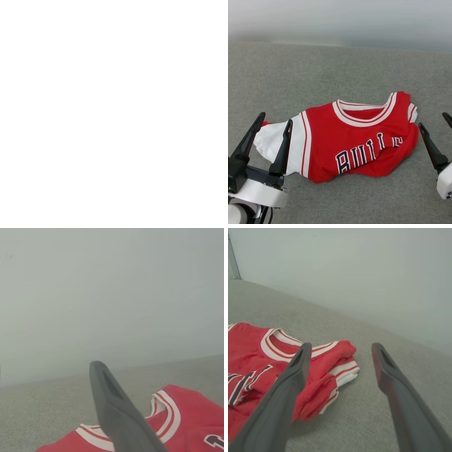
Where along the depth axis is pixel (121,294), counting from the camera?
67.2 centimetres

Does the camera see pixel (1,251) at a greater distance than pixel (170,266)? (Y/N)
N

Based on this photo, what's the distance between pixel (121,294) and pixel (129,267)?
7.3 centimetres

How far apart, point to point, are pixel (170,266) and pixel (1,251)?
46.4 centimetres

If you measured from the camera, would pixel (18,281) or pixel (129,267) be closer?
pixel (18,281)

